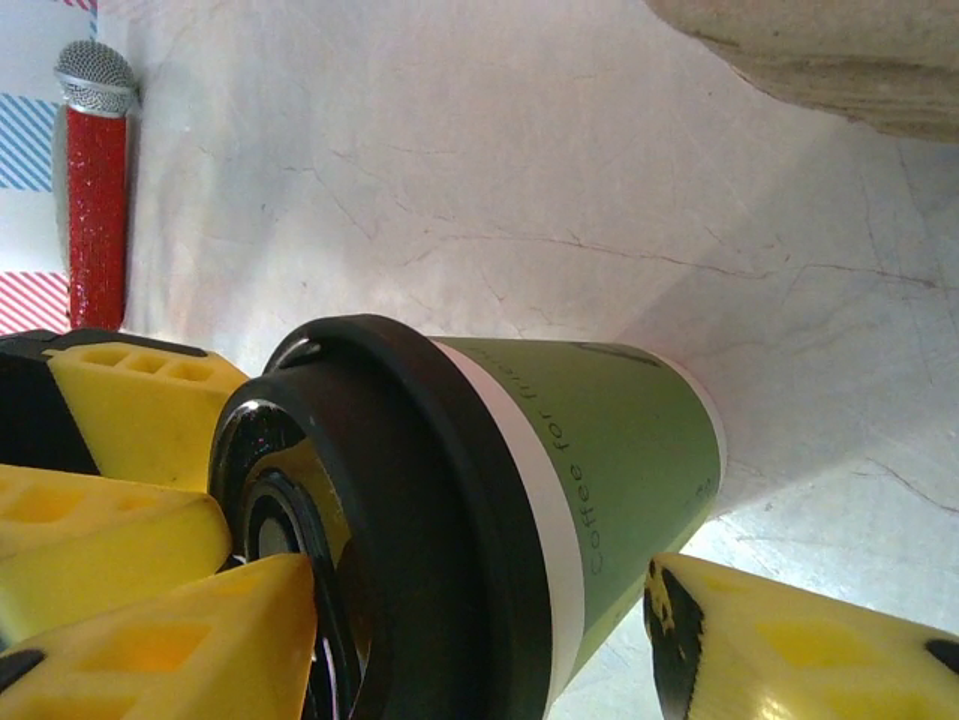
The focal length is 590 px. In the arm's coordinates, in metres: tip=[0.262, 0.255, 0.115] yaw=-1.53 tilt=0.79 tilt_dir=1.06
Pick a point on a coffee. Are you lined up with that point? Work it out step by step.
Coffee: pixel (615, 437)
Going straight down, the gripper lands at: (482, 584)
Gap right in the image ≈ 0.002 m
Gap up in the image ≈ 0.018 m
Image right, in the arm's axes = (cos(yaw), sin(yaw)) = (cos(-1.53), sin(-1.53)) = (0.041, -0.999)
Image up, in the arm's axes = (-sin(yaw), cos(yaw)) = (0.999, 0.041)
Move = gap right * image right + gap up * image up = 0.002 * (0.041, -0.999) + 0.018 * (0.999, 0.041) = (0.018, -0.001) m
Goal = tip + move = (0.262, 0.255) + (0.018, -0.001) = (0.280, 0.254) m
Distance to move = sqrt(0.018^2 + (-0.001)^2) = 0.018 m
Lined up (within 0.02 m)? 0.018 < 0.02, so yes
